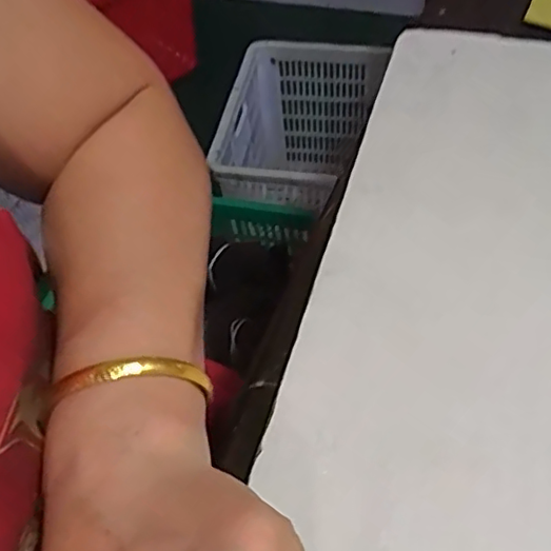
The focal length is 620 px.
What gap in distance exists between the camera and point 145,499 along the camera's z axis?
0.189 metres

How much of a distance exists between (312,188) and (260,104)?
0.439m

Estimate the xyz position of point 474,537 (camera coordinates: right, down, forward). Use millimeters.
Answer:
(79, 104, 227)

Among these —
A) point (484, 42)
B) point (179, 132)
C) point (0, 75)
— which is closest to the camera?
point (0, 75)

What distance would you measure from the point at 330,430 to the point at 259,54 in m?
1.292

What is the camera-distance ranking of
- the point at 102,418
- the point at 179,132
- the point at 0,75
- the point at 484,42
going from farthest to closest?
the point at 484,42, the point at 179,132, the point at 0,75, the point at 102,418

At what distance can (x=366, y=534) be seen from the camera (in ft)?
0.769

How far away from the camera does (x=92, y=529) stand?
0.185 meters

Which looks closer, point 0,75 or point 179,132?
point 0,75

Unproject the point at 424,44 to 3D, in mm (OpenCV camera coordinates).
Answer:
(111, -166, 477)

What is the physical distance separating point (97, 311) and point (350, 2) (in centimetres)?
207.6

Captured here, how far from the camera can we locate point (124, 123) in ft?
0.985

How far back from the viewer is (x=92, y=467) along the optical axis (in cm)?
20.1

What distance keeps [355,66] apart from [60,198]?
1.227 m

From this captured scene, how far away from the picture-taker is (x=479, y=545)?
0.225m

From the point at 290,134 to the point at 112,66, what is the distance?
49.81 inches

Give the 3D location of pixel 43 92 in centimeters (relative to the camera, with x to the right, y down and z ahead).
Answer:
(-9.1, -7.1, 27.4)

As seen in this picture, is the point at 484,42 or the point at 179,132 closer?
the point at 179,132

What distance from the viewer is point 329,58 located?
142.0 centimetres

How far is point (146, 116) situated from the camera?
310mm

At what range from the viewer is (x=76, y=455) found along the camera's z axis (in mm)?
207
